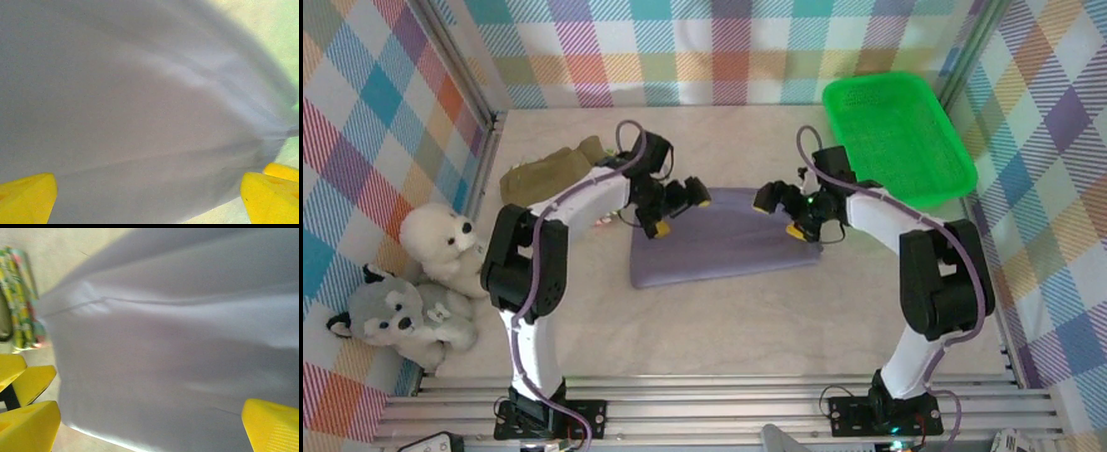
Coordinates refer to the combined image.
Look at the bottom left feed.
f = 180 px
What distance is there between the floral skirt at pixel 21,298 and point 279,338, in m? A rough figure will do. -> 0.40 meters
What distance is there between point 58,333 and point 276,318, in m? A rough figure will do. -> 0.33 meters
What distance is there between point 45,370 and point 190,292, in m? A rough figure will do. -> 0.23 meters
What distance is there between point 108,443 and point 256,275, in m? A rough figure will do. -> 0.30 meters
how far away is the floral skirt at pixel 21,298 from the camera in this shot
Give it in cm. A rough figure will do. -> 34 centimeters
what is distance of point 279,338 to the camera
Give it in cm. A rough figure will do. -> 11 centimeters
